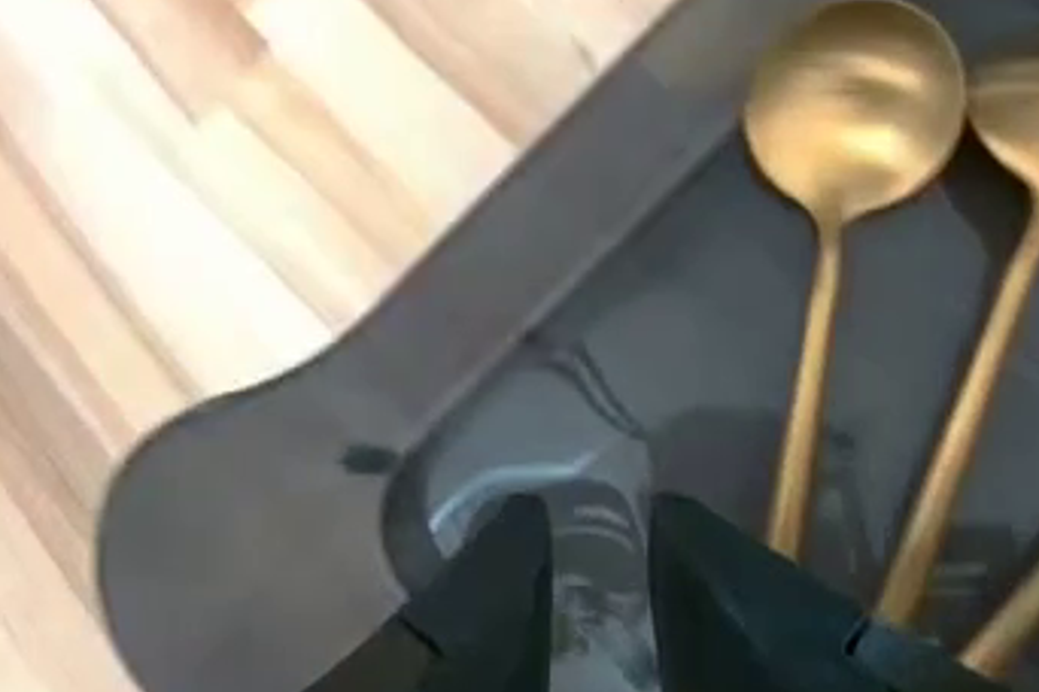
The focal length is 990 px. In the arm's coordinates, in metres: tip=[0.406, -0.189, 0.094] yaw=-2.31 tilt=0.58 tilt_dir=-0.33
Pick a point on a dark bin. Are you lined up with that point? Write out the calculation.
Dark bin: pixel (253, 508)
Going straight down, the gripper lands at: (684, 528)
Gap right in the image ≈ -0.093 m
Gap up in the image ≈ 0.004 m
Image right, in the arm's axes = (cos(yaw), sin(yaw)) = (cos(-2.31), sin(-2.31)) = (-0.674, -0.739)
Image up, in the arm's axes = (-sin(yaw), cos(yaw)) = (0.739, -0.674)
Move = gap right × image right + gap up × image up = -0.093 × (-0.674, -0.739) + 0.004 × (0.739, -0.674) = (0.066, 0.066) m
New position = tip + move = (0.406, -0.189) + (0.066, 0.066) = (0.472, -0.123) m
Distance to move = √(0.066² + 0.066²) = 0.093 m
Lined up (within 0.02 m)? 0.093 ≥ 0.02, so no
